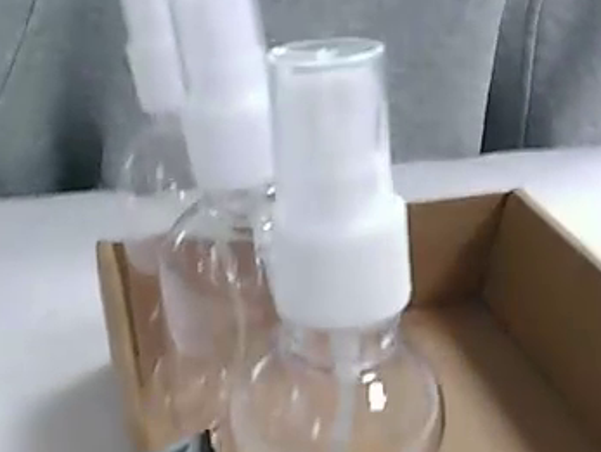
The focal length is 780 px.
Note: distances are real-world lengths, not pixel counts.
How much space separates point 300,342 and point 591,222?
261 mm

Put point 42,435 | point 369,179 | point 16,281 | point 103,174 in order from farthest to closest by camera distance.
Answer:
point 103,174
point 16,281
point 42,435
point 369,179

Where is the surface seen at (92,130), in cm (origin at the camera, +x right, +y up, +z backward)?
(-10.1, 4.6, -38.2)

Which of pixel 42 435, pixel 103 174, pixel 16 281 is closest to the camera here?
pixel 42 435

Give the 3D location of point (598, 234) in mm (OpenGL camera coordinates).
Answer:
(134, -4, -359)

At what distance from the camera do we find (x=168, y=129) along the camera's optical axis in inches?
7.48

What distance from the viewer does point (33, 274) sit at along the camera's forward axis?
1.044 feet

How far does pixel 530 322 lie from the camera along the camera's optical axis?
0.279 m

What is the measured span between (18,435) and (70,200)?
14.7 centimetres

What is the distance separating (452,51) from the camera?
1.255ft

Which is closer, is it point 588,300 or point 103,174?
point 588,300

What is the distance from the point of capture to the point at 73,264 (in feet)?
1.070

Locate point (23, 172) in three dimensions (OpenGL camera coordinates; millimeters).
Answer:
(-136, 26, -385)

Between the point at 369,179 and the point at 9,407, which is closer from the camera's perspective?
the point at 369,179

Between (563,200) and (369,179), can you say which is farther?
(563,200)

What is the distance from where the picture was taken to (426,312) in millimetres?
303

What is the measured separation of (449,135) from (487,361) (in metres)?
0.159

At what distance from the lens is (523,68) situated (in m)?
0.422

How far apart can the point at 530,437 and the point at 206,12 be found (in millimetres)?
171

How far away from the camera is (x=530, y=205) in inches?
10.79

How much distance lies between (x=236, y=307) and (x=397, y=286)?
0.185 ft

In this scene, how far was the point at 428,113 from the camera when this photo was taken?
399 millimetres
